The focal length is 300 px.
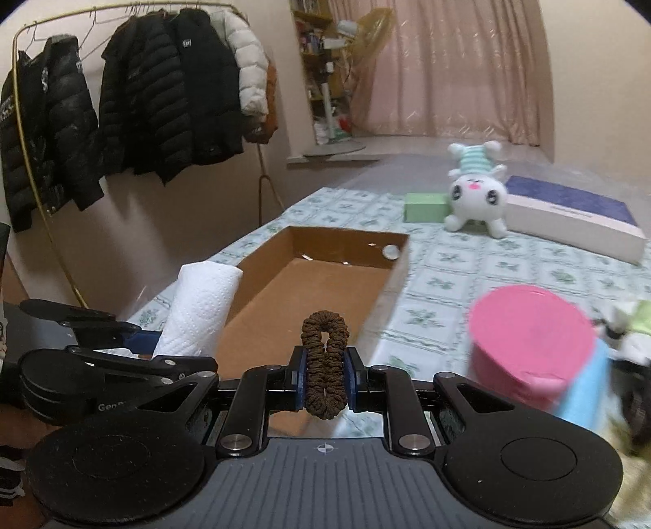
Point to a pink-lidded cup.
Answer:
(529, 342)

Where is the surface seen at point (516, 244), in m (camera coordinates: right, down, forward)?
(0.364, -0.068, 0.495)

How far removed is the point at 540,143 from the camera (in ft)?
4.509

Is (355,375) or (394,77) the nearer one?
(355,375)

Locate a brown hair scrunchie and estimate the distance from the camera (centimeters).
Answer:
[324,362], 13.3 centimeters

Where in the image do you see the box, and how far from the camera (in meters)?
(326, 277), 0.482 meters

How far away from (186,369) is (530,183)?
0.809 metres

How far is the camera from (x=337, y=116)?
202.6 cm

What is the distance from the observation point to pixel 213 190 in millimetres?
1528

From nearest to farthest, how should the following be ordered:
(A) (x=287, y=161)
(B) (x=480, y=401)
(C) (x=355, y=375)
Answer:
(B) (x=480, y=401) < (C) (x=355, y=375) < (A) (x=287, y=161)

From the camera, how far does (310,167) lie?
5.672ft

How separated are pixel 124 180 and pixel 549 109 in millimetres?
2039

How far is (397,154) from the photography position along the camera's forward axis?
130.9 cm

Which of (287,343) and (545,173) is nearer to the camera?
(287,343)

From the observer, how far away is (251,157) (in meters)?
1.633

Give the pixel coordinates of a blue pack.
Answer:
[586,399]

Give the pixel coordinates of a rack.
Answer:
(23, 144)

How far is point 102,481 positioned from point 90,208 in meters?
1.450

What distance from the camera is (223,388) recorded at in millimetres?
93

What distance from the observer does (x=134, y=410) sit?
0.213 feet

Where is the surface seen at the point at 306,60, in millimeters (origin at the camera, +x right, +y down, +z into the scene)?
(-122, -1450, 1618)

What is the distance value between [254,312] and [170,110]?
80.7 centimetres
